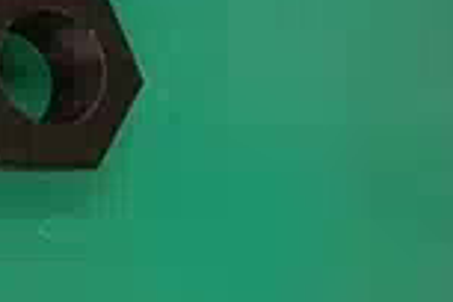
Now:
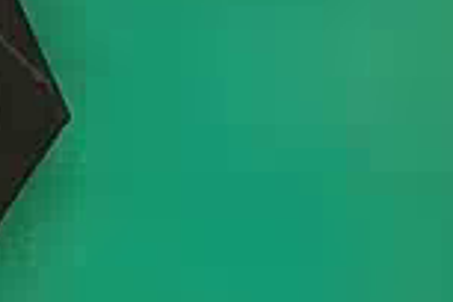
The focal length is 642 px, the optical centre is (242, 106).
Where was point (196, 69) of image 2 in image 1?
[200, 53]
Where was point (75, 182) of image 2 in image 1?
[127, 131]
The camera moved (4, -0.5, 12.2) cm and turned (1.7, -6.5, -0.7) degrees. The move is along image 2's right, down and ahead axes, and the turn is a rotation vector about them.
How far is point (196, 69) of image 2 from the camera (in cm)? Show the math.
Match in image 1: (200, 53)
Lens distortion: small
Without the rotation = (200, 53) rotated by (-1.7, 6.5, 0.7) degrees = (273, 72)
Disparity in x = 273 - 196 = 77 px
Pixels from centre = 273 - 242 = 31 px
Depth = (focal length * move right - pixels from centre * move ahead) / disparity = (642 * 4 - 31 * 12.2) / 77 = (2568 - 378.2) / 77 = 2189.8 / 77 = 28.4 cm
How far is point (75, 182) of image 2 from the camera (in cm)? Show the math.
Match in image 1: (127, 131)
Lens distortion: small
Without the rotation = (127, 131) rotated by (-1.7, 6.5, 0.7) degrees = (200, 149)
Disparity in x = 200 - 75 = 125 px
Pixels from centre = 200 - 242 = -42 px
Depth = (focal length * move right - pixels from centre * move ahead) / disparity = (642 * 4 - (-42) * 12.2) / 125 = (2568 - (-512.4)) / 125 = 3080.4 / 125 = 24.6 cm
